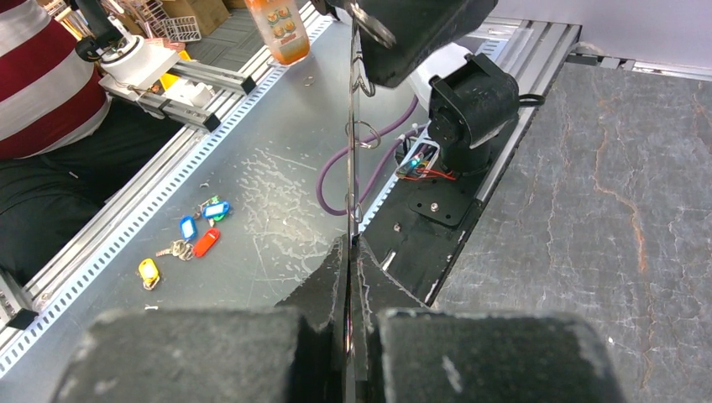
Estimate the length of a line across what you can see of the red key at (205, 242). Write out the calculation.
Physical span ≈ 4.7 cm
Edges: (195, 254), (217, 229)
Span in the image = √((217 - 195)² + (254 - 229)²) = 33 px
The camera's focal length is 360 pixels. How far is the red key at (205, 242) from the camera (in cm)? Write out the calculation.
Distance = focal length · physical span / span in the image = 360 · 4.7 / 33 = 51.3 cm
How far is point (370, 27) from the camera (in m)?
0.149
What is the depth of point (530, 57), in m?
0.559
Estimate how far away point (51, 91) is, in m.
0.723
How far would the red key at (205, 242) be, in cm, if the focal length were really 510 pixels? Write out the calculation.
Distance = focal length · physical span / span in the image = 510 · 4.7 / 33 = 72.6 cm
